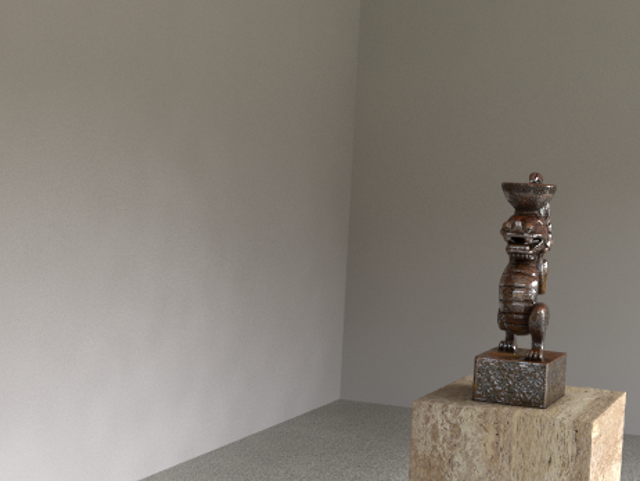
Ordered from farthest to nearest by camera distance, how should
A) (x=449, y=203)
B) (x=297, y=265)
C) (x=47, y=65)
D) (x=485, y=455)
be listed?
(x=449, y=203) > (x=297, y=265) > (x=47, y=65) > (x=485, y=455)

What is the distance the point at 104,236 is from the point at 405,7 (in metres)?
2.33

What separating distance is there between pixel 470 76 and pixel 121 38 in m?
2.12

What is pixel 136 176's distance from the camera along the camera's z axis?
3.99 metres

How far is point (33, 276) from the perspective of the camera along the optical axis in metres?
3.52

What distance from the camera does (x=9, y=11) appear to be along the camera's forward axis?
3.33 metres

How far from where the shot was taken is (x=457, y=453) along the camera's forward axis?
194cm

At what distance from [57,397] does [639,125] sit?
9.29ft

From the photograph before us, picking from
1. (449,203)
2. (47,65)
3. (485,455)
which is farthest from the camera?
(449,203)

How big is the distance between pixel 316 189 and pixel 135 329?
1.54 metres

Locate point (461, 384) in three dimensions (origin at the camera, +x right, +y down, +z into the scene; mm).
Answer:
(249, 253, 2147)

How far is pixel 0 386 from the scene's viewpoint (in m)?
3.41

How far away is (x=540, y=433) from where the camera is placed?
74.2 inches

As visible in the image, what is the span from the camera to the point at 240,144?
466 centimetres

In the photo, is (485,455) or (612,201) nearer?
(485,455)

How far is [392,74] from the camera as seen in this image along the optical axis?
566cm

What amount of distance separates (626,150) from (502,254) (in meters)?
0.71

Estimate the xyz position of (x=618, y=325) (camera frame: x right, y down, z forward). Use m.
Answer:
(1.30, 0.37, 5.30)

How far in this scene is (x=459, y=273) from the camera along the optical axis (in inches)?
219

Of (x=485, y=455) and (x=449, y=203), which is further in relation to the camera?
(x=449, y=203)

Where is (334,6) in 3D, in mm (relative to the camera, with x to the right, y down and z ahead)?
(66, -1034, 5425)

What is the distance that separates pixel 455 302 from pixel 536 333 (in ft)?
11.9

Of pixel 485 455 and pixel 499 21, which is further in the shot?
pixel 499 21
